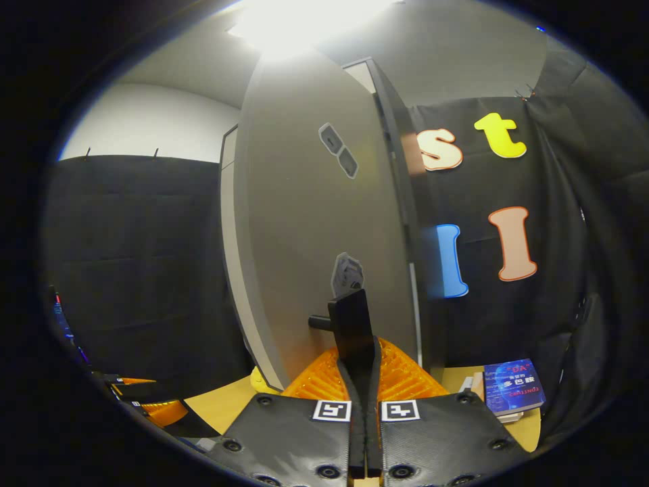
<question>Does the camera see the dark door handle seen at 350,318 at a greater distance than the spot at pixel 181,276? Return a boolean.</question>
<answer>False</answer>
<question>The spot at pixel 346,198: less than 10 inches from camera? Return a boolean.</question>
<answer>True</answer>
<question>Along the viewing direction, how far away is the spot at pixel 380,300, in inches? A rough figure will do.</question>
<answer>The camera is 8 inches from the spot at pixel 380,300.</answer>
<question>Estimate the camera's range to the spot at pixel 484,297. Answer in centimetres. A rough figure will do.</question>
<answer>62 centimetres.</answer>
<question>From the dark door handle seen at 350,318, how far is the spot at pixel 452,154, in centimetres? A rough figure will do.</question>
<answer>Straight line: 86 centimetres.</answer>
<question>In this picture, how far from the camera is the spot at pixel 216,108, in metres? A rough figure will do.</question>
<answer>I'd say 1.86 metres.</answer>
